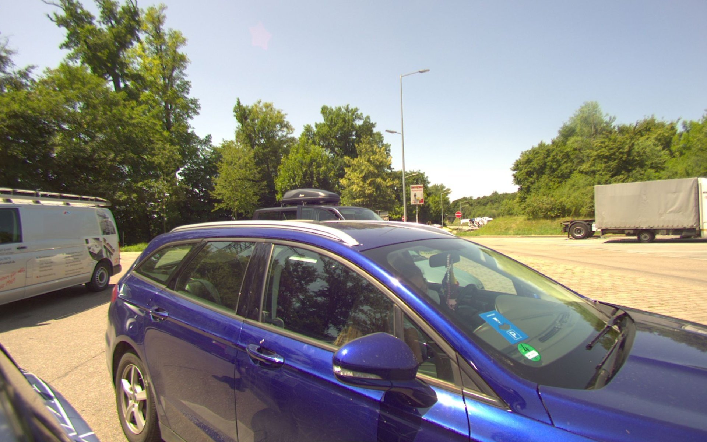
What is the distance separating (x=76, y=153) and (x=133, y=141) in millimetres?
4751

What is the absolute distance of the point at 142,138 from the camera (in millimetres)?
28336

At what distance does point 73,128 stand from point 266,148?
2270cm

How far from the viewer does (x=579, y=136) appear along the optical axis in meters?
43.4

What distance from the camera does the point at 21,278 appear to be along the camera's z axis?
6.19 m

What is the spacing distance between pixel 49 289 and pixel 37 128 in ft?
83.5

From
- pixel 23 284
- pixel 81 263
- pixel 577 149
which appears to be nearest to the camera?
pixel 23 284

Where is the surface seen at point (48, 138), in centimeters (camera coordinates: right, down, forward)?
(-2081, -548, 2553)

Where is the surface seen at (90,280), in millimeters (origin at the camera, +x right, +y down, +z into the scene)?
(-5604, 1279, 7988)

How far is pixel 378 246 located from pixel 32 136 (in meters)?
28.6

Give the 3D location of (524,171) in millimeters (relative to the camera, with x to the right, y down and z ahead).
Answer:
(22599, -5983, 47087)

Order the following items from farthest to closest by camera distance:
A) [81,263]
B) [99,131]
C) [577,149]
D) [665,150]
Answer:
[577,149] > [665,150] > [99,131] > [81,263]

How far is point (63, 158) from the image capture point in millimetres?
26342

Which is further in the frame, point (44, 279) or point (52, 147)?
point (52, 147)

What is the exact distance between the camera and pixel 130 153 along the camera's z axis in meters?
25.9

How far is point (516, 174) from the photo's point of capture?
4900 centimetres

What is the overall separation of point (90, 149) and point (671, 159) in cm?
4707

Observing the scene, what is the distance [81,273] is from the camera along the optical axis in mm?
7685

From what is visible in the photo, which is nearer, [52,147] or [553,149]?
[52,147]

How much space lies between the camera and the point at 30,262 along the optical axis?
6.36 m

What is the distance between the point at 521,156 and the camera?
165 feet

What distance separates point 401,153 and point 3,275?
78.6ft
